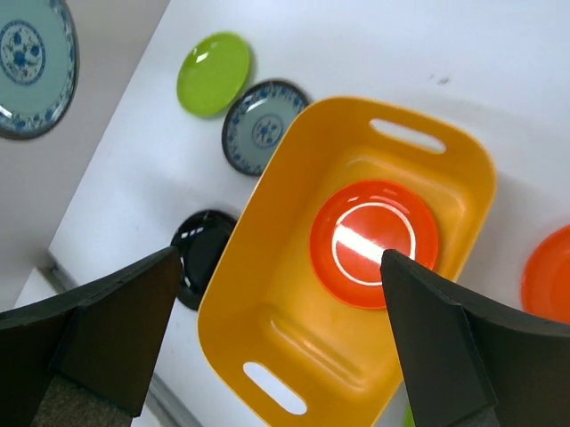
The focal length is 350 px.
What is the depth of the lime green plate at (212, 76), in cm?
57.8
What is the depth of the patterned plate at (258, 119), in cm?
51.4
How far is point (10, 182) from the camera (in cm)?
62.0
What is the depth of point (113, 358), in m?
0.095
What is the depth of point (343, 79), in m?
0.481
